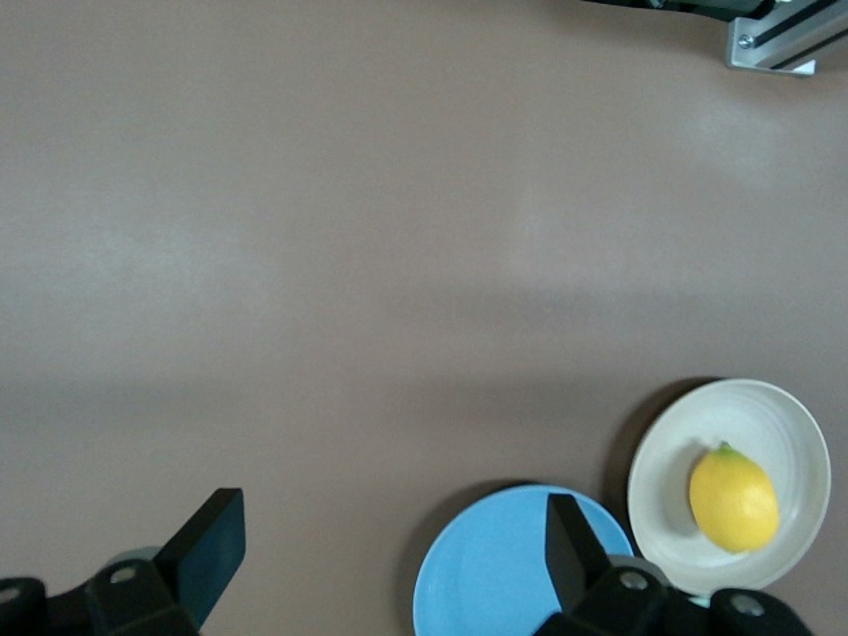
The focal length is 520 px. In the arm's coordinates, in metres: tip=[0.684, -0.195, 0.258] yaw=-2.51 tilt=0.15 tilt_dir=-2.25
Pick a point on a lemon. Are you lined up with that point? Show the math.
Lemon: pixel (732, 490)
Spot straight below the gripper: (370, 384)
Offset right in the image: about 0.291 m
Offset up in the image: about -0.094 m
Image right, in the arm's axes = (cos(yaw), sin(yaw)) = (cos(-2.51), sin(-2.51)) = (-0.807, -0.590)
Image up, in the arm's axes = (-sin(yaw), cos(yaw)) = (0.590, -0.807)
Move = offset right * image right + offset up * image up = 0.291 * (-0.807, -0.590) + (-0.094) * (0.590, -0.807) = (-0.290, -0.096) m
Target = tip + move = (0.684, -0.195) + (-0.290, -0.096) = (0.394, -0.291) m
Distance to move = sqrt((-0.290)^2 + (-0.096)^2) = 0.305 m
Lined up (within 0.02 m)? 0.305 >= 0.02, so no
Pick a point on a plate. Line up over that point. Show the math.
Plate: pixel (746, 414)
Spot straight below the gripper: (370, 384)
Offset right in the image: about 0.339 m
Offset up in the image: about -0.041 m
Image right, in the arm's axes = (cos(yaw), sin(yaw)) = (cos(-2.51), sin(-2.51)) = (-0.807, -0.590)
Image up, in the arm's axes = (-sin(yaw), cos(yaw)) = (0.590, -0.807)
Move = offset right * image right + offset up * image up = 0.339 * (-0.807, -0.590) + (-0.041) * (0.590, -0.807) = (-0.298, -0.167) m
Target = tip + move = (0.684, -0.195) + (-0.298, -0.167) = (0.386, -0.362) m
Distance to move = sqrt((-0.298)^2 + (-0.167)^2) = 0.342 m
Already lined up (within 0.02 m)? 0.342 >= 0.02, so no
